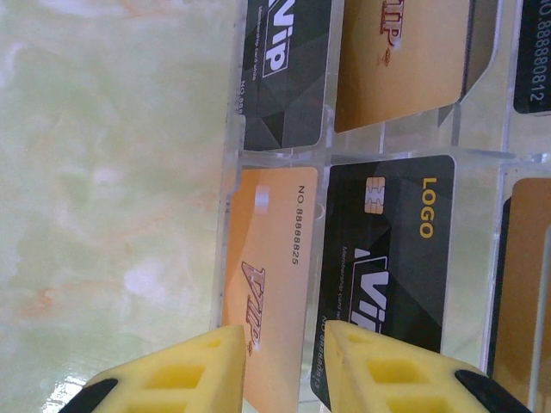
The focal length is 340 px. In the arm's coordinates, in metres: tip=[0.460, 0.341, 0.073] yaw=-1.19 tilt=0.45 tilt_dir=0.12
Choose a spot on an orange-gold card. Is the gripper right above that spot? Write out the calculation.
Orange-gold card: at (405, 46)
Where the gripper would land: (276, 315)
Gap right in the picture: about 0.037 m
Gap up in the picture: about 0.081 m
Picture right, in the arm's axes = (cos(yaw), sin(yaw)) = (cos(-1.19), sin(-1.19)) = (0.372, -0.928)
Picture up, in the arm's axes = (-sin(yaw), cos(yaw)) = (0.928, 0.372)
Move = gap right * picture right + gap up * picture up = 0.037 * (0.372, -0.928) + 0.081 * (0.928, 0.372) = (0.089, -0.004) m
New position = tip + move = (0.460, 0.341) + (0.089, -0.004) = (0.549, 0.337) m
Length of the move = sqrt(0.089^2 + (-0.004)^2) = 0.089 m
Lined up (within 0.02 m)? 0.089 >= 0.02, so no
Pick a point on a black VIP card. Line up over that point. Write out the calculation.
Black VIP card: at (389, 206)
Where the gripper would land: (276, 315)
Gap right in the picture: about 0.030 m
Gap up in the picture: about 0.035 m
Picture right, in the arm's axes = (cos(yaw), sin(yaw)) = (cos(-1.19), sin(-1.19)) = (0.372, -0.928)
Picture up, in the arm's axes = (-sin(yaw), cos(yaw)) = (0.928, 0.372)
Move = gap right * picture right + gap up * picture up = 0.030 * (0.372, -0.928) + 0.035 * (0.928, 0.372) = (0.044, -0.015) m
New position = tip + move = (0.460, 0.341) + (0.044, -0.015) = (0.504, 0.326) m
Length of the move = sqrt(0.044^2 + (-0.015)^2) = 0.046 m
Already lined up (within 0.02 m)? 0.046 >= 0.02, so no
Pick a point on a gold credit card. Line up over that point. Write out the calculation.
Gold credit card: at (525, 258)
Where the gripper would land: (276, 315)
Gap right in the picture: about 0.059 m
Gap up in the picture: about 0.022 m
Picture right, in the arm's axes = (cos(yaw), sin(yaw)) = (cos(-1.19), sin(-1.19)) = (0.372, -0.928)
Picture up, in the arm's axes = (-sin(yaw), cos(yaw)) = (0.928, 0.372)
Move = gap right * picture right + gap up * picture up = 0.059 * (0.372, -0.928) + 0.022 * (0.928, 0.372) = (0.042, -0.047) m
New position = tip + move = (0.460, 0.341) + (0.042, -0.047) = (0.502, 0.294) m
Length of the move = sqrt(0.042^2 + (-0.047)^2) = 0.063 m
Already lined up (within 0.02 m)? 0.063 >= 0.02, so no
